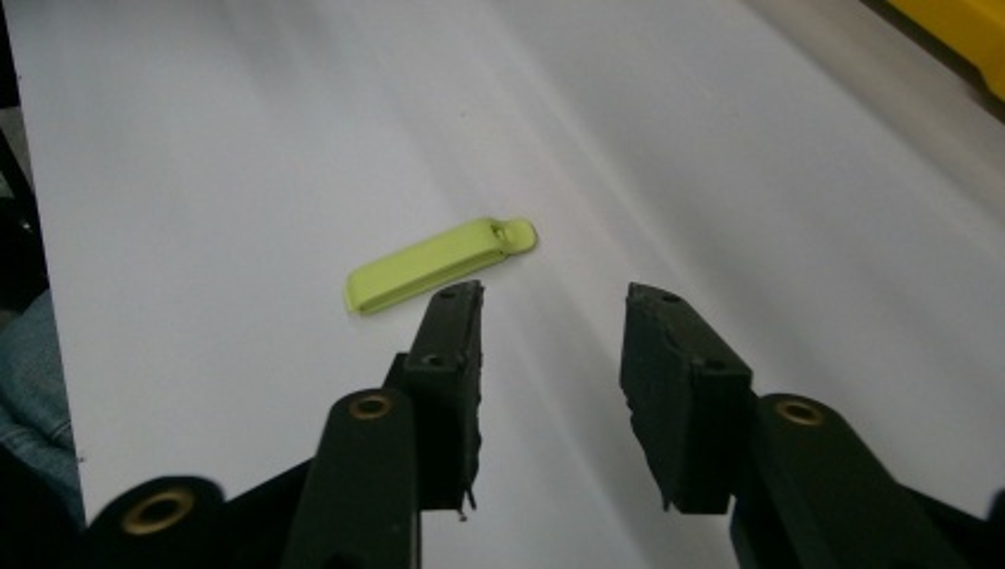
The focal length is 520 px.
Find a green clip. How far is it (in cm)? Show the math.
Location: (432, 269)
Edges: (345, 298), (532, 223)
Size in the image = sqrt((532 - 345)**2 + (298 - 223)**2) = 201 px
Physical size ~ 6.9 cm
Depth = focal length * physical size / size in the image = 520 * 6.9 / 201 = 17.9 cm
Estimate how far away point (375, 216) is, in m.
0.198
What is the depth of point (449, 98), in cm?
21.7
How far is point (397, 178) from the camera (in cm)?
20.4
